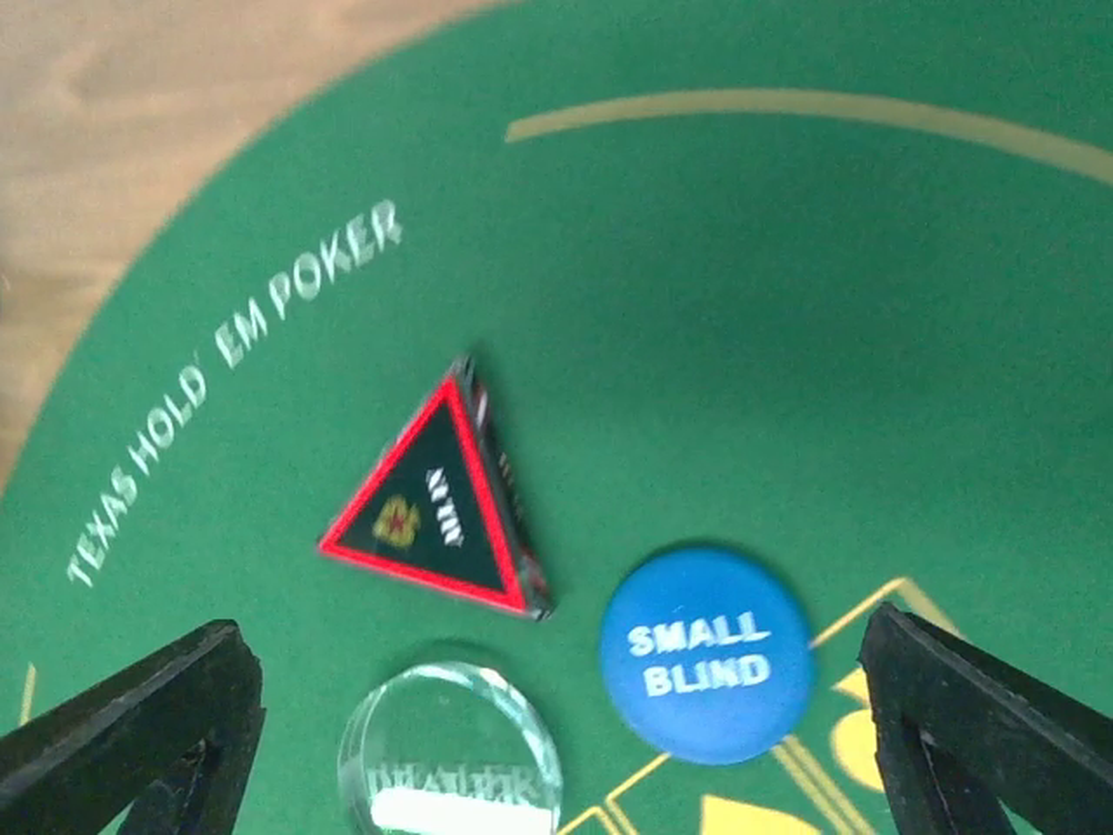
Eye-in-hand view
A grasp on the blue token at [705, 653] requires a jaw opening of about 4.8 centimetres.
